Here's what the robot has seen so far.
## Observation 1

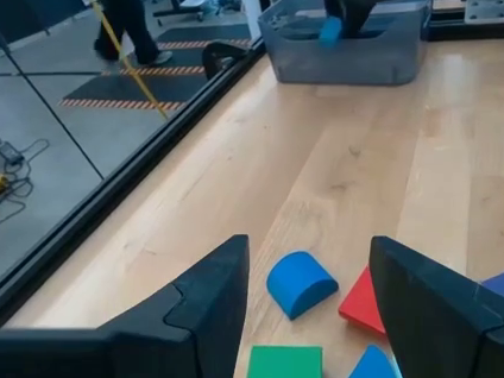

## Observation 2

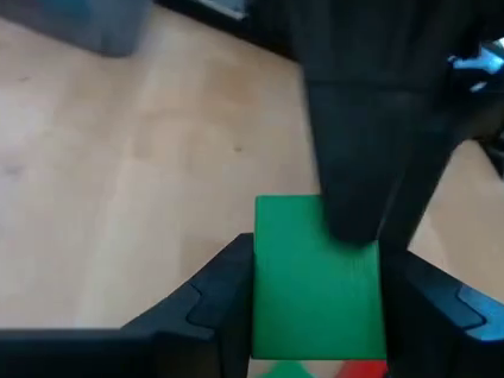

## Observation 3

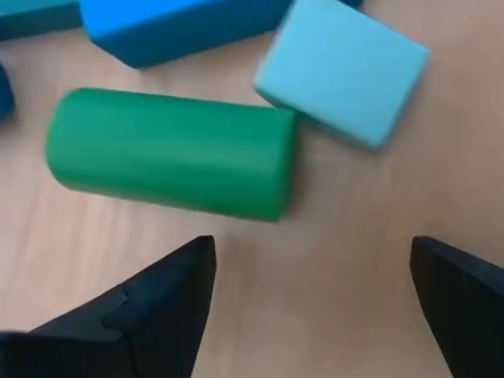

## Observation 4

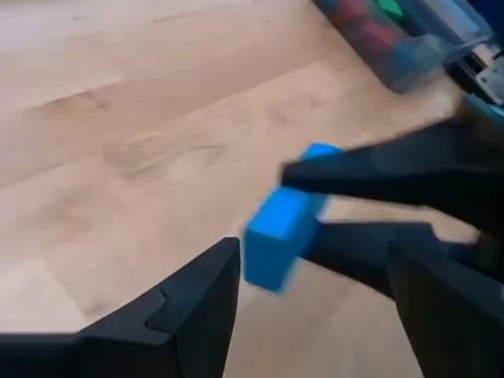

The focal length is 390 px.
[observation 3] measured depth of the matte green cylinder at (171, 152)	9.3 centimeters
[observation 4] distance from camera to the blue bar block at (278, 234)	11.8 centimeters
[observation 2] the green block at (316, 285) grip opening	2.8 centimeters
